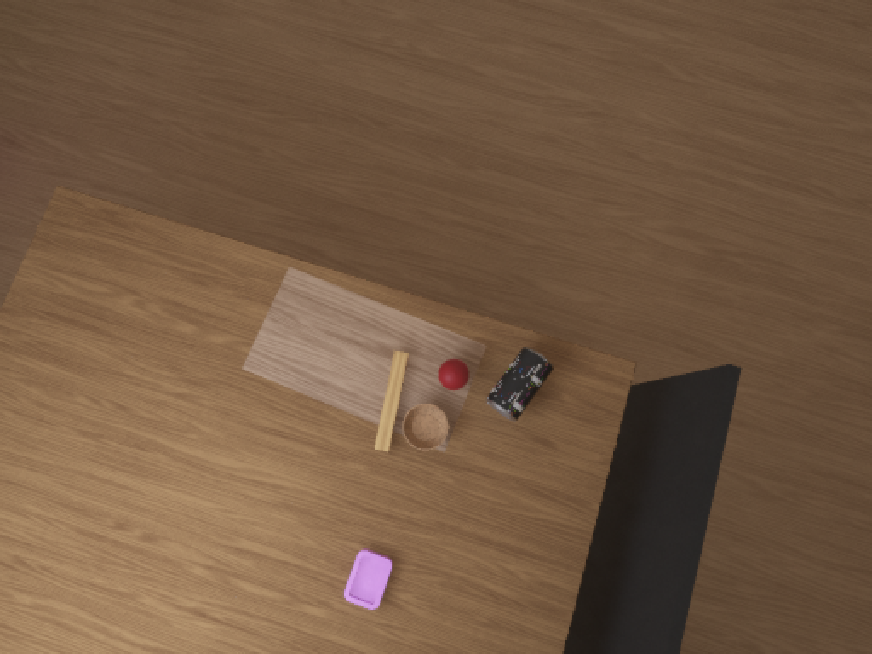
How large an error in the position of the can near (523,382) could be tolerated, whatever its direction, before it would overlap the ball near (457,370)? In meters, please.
0.044

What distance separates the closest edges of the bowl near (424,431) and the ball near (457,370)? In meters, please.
0.036

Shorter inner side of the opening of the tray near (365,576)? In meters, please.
0.047

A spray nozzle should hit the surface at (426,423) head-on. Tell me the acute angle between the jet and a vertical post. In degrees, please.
2

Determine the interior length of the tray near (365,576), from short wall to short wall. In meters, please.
0.070

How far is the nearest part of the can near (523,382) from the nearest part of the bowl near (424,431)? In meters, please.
0.077

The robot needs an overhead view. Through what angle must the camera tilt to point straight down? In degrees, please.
10

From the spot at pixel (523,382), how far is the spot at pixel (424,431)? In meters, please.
0.200

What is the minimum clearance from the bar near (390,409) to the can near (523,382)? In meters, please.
0.154

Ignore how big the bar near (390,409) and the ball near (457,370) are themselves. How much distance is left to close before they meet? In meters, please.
0.062

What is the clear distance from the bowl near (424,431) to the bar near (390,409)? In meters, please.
0.017

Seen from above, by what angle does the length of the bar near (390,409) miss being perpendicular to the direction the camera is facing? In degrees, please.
79

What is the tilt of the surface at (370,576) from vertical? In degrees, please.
89

